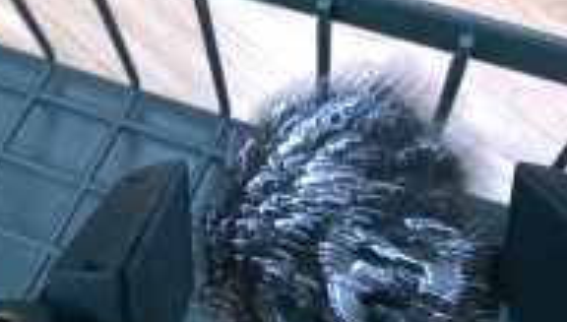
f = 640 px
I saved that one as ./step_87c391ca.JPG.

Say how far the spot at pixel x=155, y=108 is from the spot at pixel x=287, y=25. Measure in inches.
3.3 inches

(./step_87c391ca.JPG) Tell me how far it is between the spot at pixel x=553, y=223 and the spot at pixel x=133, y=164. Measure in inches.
4.8 inches

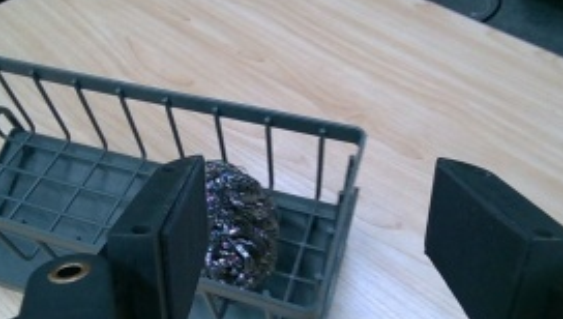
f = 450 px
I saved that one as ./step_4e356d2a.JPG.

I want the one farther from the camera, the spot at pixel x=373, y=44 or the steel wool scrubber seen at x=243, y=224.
the spot at pixel x=373, y=44

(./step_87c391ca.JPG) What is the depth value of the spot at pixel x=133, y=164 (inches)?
7.0 inches

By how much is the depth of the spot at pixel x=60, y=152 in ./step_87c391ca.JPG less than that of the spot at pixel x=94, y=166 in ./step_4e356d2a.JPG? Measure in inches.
3.5 inches

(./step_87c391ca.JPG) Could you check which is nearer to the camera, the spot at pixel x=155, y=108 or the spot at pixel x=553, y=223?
the spot at pixel x=553, y=223

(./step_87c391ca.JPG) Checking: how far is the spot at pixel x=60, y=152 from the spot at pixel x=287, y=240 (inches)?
4.7 inches

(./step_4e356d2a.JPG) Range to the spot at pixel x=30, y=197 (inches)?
10.8 inches

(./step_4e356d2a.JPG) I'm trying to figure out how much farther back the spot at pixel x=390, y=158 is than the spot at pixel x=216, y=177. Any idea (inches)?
5.1 inches

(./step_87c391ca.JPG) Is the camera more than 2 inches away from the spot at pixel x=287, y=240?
yes

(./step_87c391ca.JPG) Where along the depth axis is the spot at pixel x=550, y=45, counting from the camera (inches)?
4.4 inches

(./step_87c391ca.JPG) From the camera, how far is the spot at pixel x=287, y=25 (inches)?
9.7 inches

